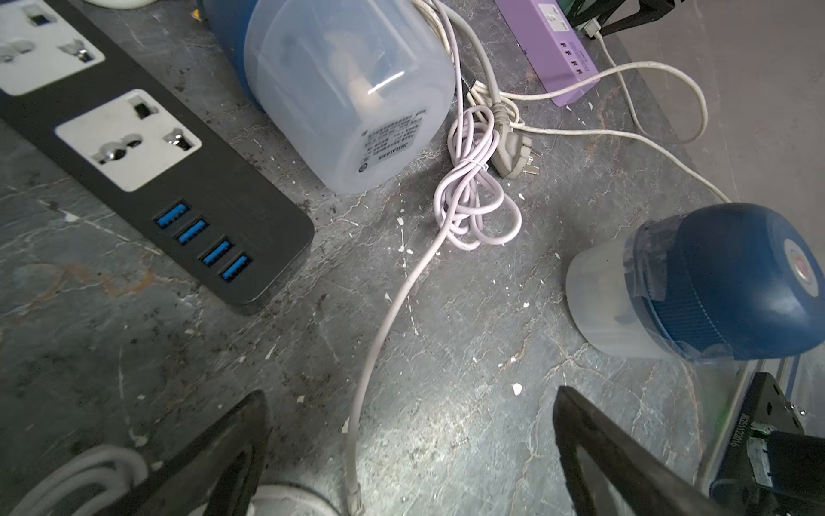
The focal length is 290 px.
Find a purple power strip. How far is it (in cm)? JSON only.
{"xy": [545, 35], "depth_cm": 30.0}
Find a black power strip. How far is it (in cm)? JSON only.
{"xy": [167, 174], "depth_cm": 11.8}
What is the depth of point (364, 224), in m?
0.180
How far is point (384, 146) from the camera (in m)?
0.137
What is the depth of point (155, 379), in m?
0.121
